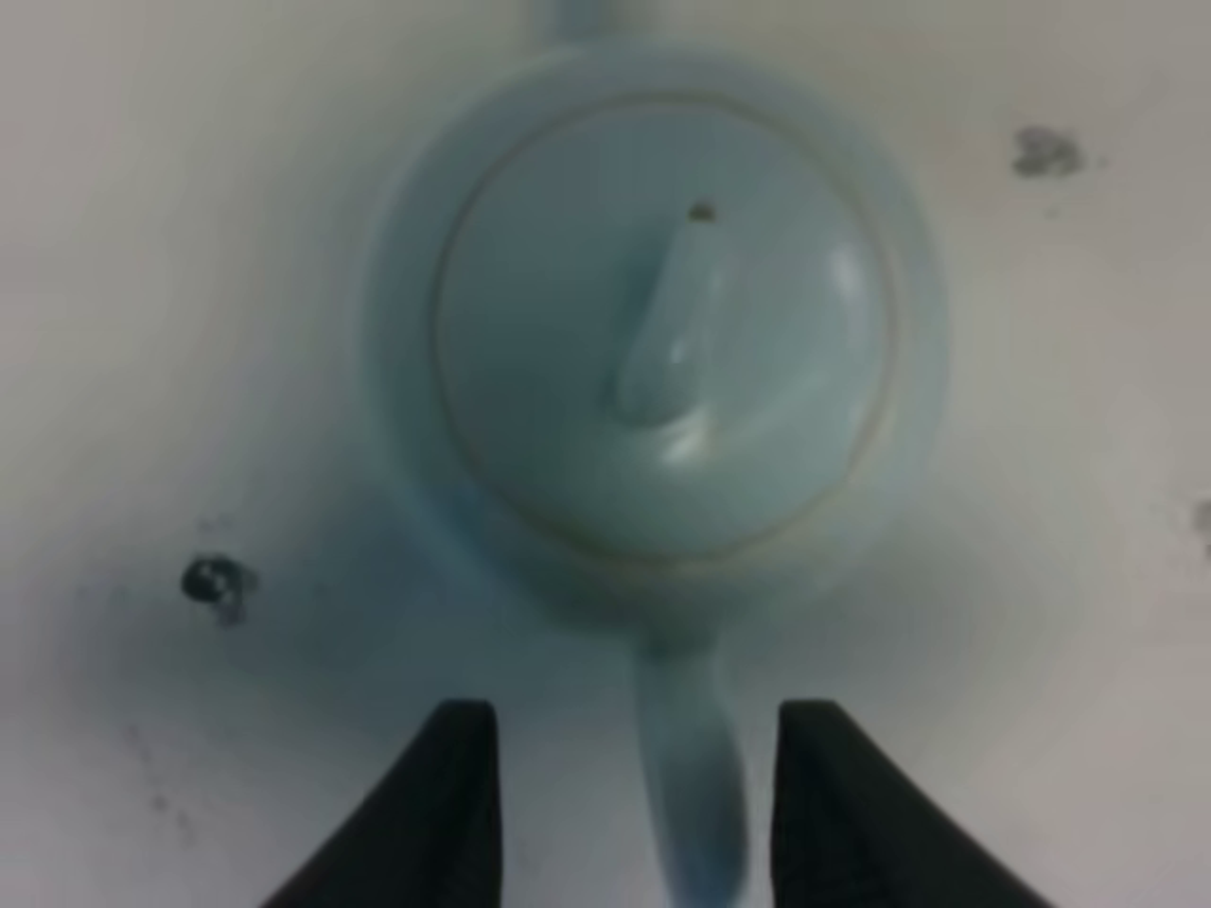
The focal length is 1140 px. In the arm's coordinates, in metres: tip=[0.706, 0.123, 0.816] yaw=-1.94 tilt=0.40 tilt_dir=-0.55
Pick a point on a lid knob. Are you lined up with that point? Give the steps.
Lid knob: pixel (666, 341)
Where the gripper would land: (604, 637)
Gap right in the picture ≈ 0.011 m
Gap up in the picture ≈ 0.049 m
Picture right, in the arm's axes = (cos(yaw), sin(yaw)) = (cos(-1.94), sin(-1.94)) = (-0.361, -0.933)
Picture up, in the arm's axes = (-sin(yaw), cos(yaw)) = (0.933, -0.361)
Move = gap right × picture right + gap up × picture up = 0.011 × (-0.361, -0.933) + 0.049 × (0.933, -0.361) = (0.042, -0.028) m
Target = tip + move = (0.706, 0.123) + (0.042, -0.028) = (0.748, 0.095) m
Distance to move = √(0.042² + (-0.028)²) = 0.050 m
Lined up (within 0.02 m)? 0.050 ≥ 0.02, so no
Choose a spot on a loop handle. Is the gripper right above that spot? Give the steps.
Loop handle: pixel (695, 784)
Where the gripper would land: (604, 637)
Gap right in the picture ≈ 0.015 m
Gap up in the picture ≈ -0.025 m
Picture right, in the arm's axes = (cos(yaw), sin(yaw)) = (cos(-1.94), sin(-1.94)) = (-0.361, -0.933)
Picture up, in the arm's axes = (-sin(yaw), cos(yaw)) = (0.933, -0.361)
Move = gap right × picture right + gap up × picture up = 0.015 × (-0.361, -0.933) + (-0.025) × (0.933, -0.361) = (-0.029, -0.005) m
Target = tip + move = (0.706, 0.123) + (-0.029, -0.005) = (0.677, 0.118) m
Distance to move = √((-0.029)² + (-0.005)²) = 0.029 m
Lined up (within 0.02 m)? 0.029 ≥ 0.02, so no
